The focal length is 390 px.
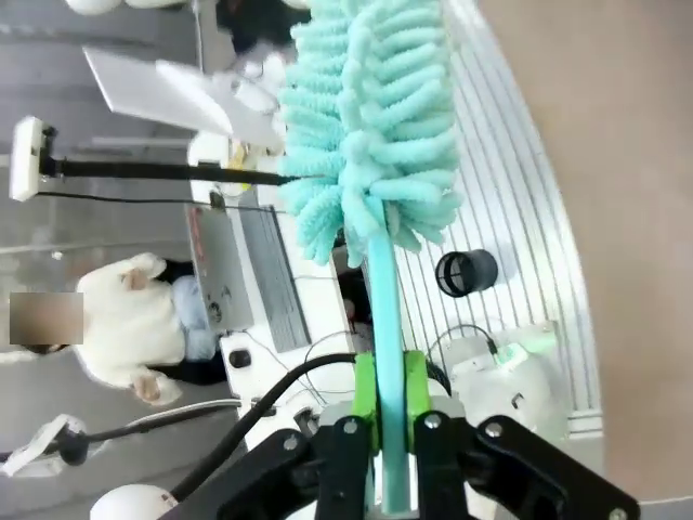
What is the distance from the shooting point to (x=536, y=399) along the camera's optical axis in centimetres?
52.2

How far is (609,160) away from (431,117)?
0.426m

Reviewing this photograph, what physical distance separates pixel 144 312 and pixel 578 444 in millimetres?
1413

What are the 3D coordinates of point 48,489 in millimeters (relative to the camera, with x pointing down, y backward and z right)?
(1112, -1382, -1491)

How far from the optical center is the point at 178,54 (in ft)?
9.244

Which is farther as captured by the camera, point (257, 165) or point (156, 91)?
point (257, 165)

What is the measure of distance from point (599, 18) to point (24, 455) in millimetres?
1376

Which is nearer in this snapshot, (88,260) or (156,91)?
(156,91)

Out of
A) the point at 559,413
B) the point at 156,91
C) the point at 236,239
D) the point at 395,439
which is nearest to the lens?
the point at 395,439

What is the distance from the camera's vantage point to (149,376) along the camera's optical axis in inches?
53.05

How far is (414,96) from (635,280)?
44.4cm

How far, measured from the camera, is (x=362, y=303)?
2.866 feet

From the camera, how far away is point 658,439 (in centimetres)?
36.4

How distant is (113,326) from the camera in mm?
1282

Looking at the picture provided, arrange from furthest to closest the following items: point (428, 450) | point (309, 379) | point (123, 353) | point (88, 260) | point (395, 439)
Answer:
1. point (88, 260)
2. point (123, 353)
3. point (309, 379)
4. point (395, 439)
5. point (428, 450)

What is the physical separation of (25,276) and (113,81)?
1813 mm

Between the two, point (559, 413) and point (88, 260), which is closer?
point (559, 413)

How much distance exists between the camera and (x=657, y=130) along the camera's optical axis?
35.7cm

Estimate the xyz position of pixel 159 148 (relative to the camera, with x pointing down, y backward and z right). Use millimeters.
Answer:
(-896, -2593, -1320)

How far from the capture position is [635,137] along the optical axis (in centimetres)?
38.3

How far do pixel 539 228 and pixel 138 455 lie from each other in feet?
6.967

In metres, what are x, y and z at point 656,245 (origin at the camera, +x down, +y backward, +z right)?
(-0.032, -0.377, 0.393)

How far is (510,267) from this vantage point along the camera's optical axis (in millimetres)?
630
